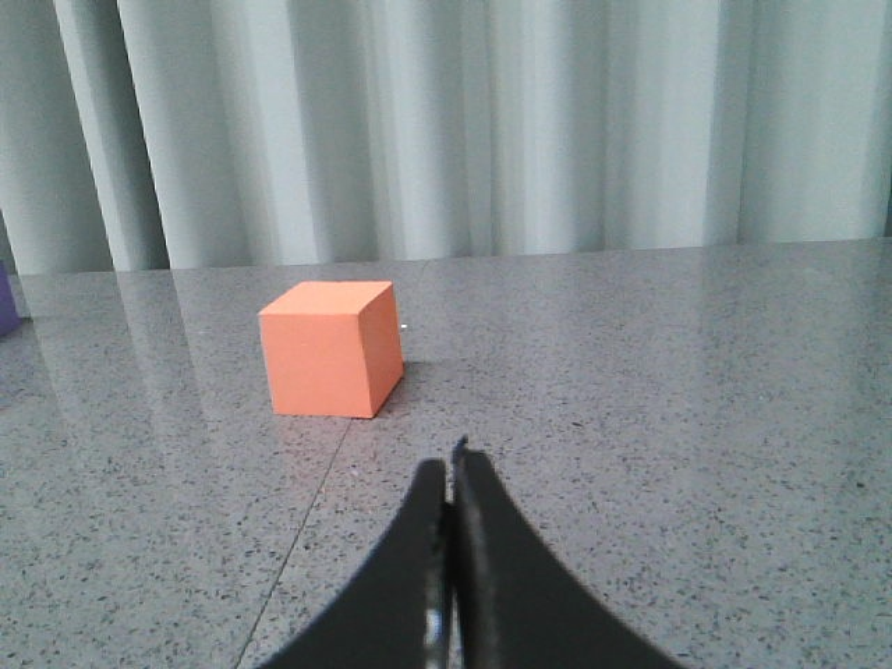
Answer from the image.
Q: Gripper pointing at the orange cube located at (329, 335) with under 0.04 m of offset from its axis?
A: no
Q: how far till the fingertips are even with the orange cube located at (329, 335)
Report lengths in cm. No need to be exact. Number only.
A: 25
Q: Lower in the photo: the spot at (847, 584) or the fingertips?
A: the spot at (847, 584)
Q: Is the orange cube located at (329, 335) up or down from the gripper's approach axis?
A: down
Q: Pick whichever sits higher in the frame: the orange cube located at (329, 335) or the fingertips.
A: the orange cube located at (329, 335)
